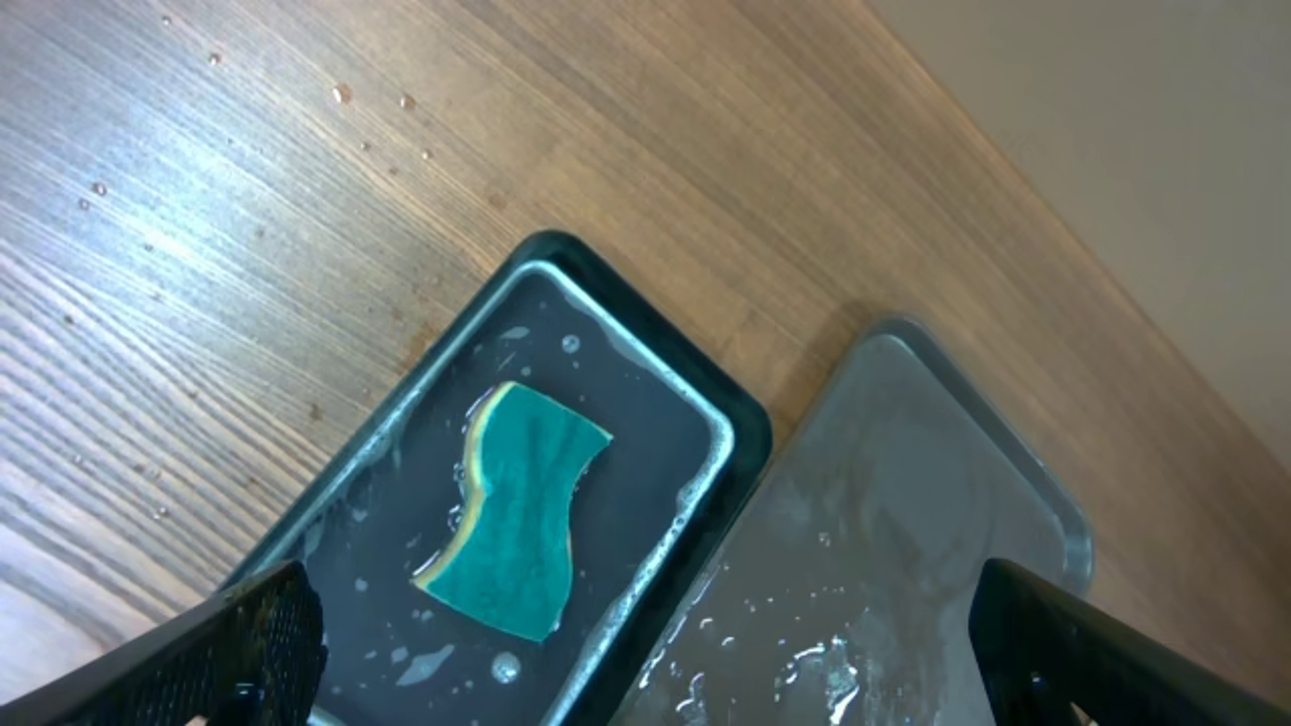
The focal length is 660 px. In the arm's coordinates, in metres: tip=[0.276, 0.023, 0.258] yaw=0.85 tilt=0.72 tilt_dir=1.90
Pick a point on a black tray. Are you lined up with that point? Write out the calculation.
Black tray: at (662, 345)
Going straight down, the gripper lands at: (432, 499)
Offset right in the picture ≈ 0.128 m
Offset up in the picture ≈ 0.091 m
Picture right, in the arm's axes = (cos(yaw), sin(yaw)) = (cos(0.85), sin(0.85)) = (0.660, 0.751)
Picture up, in the arm's axes = (-sin(yaw), cos(yaw)) = (-0.751, 0.660)
Move = offset right * picture right + offset up * picture up = 0.128 * (0.660, 0.751) + 0.091 * (-0.751, 0.660) = (0.016, 0.156) m
New position = tip + move = (0.276, 0.023) + (0.016, 0.156) = (0.292, 0.179) m
Length of the move = sqrt(0.016^2 + 0.156^2) = 0.157 m
Lined up (within 0.02 m)? 0.157 >= 0.02, so no
